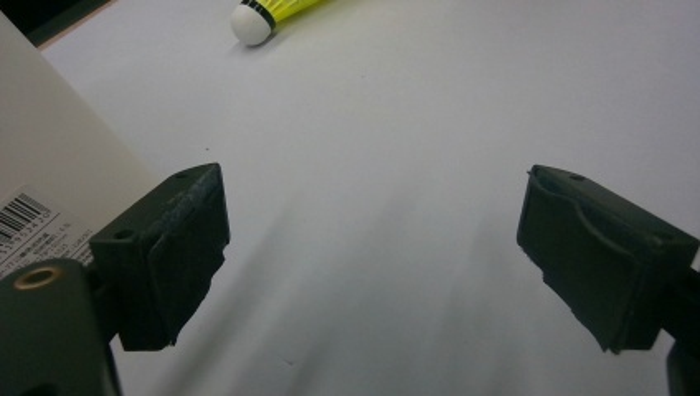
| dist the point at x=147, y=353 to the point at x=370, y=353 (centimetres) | 8.4 |
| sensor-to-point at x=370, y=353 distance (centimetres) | 11.5 |
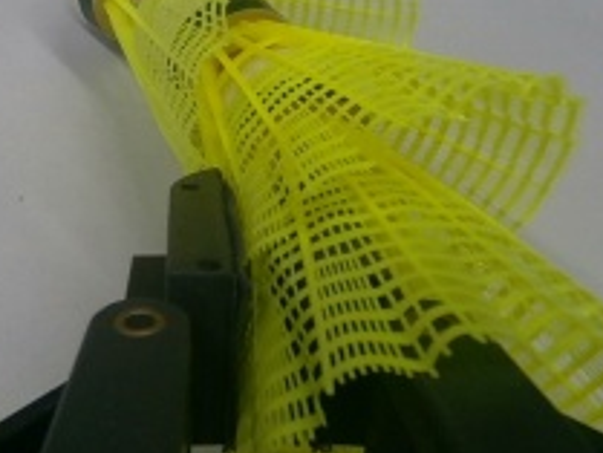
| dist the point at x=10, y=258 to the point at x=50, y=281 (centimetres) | 1.0 |
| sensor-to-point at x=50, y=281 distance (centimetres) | 11.6 |
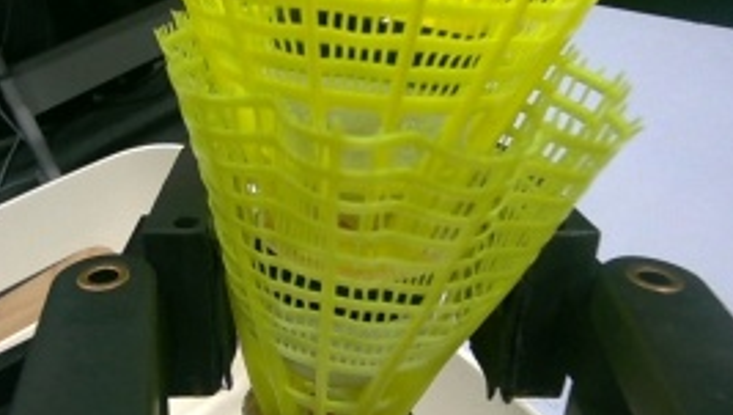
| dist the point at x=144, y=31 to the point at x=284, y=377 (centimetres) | 181.7 |
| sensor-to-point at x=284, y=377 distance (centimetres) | 8.3 |
